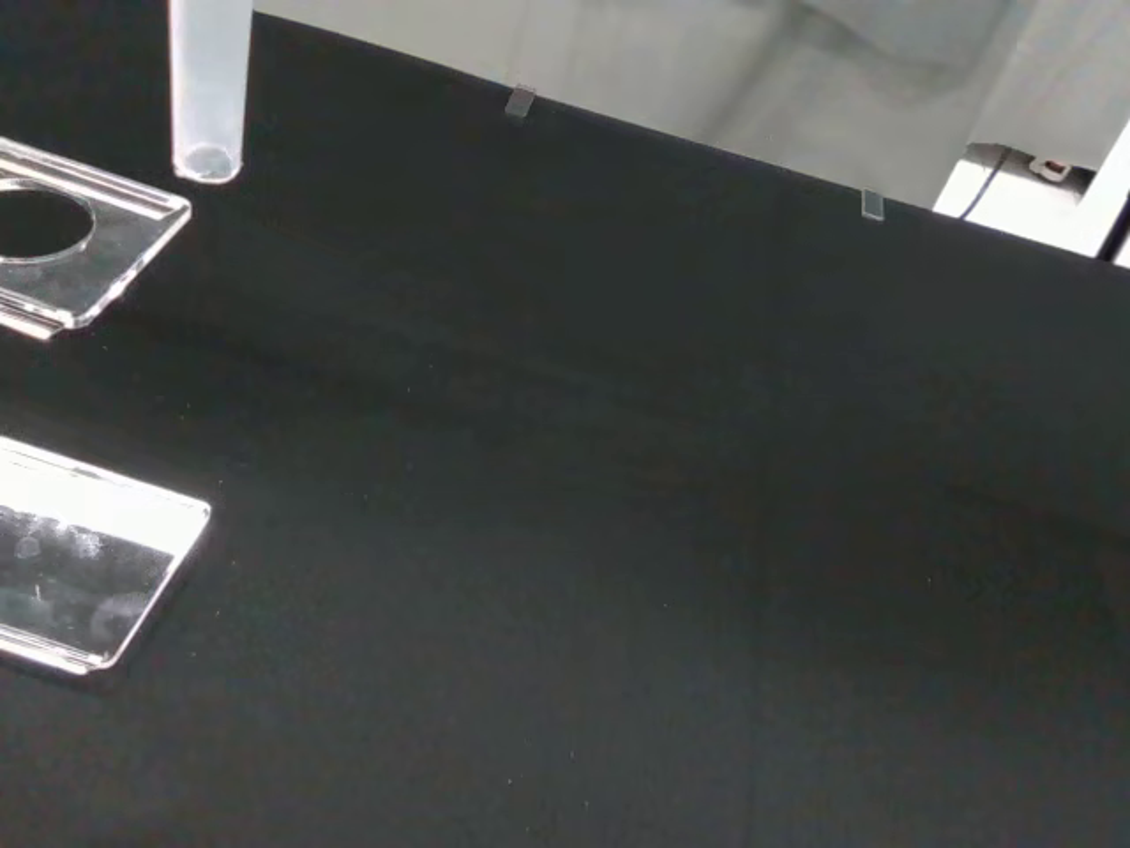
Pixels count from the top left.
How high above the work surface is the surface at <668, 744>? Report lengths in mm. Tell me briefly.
Relative to the work surface, the height of the surface at <668, 744> is 0 mm.
